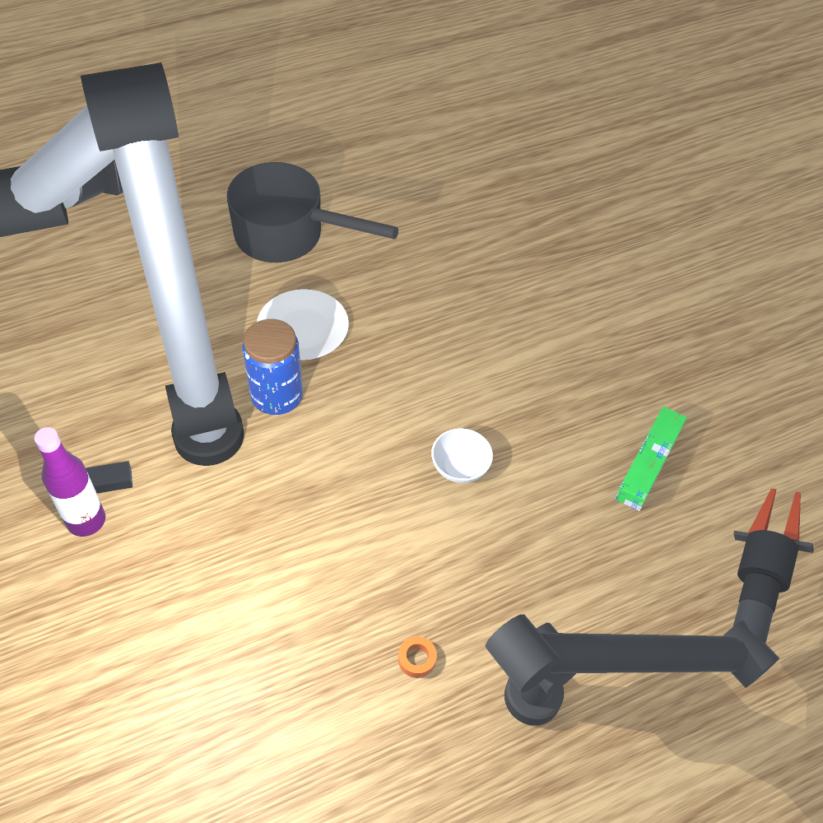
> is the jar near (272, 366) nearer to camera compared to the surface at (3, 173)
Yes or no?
No.
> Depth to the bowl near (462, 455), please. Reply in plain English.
About 5.3 ft from the camera.
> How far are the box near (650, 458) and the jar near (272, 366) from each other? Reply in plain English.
roughly 2.0 ft
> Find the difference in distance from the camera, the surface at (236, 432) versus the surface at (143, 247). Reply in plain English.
It's 1.0 ft deeper.
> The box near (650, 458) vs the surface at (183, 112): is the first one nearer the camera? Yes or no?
Yes.
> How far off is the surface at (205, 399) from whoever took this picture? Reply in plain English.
Its depth is about 4.9 ft.
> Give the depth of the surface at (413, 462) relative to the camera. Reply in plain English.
Approximately 5.3 ft.
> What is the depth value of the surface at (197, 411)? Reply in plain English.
Looks like 4.9 ft.
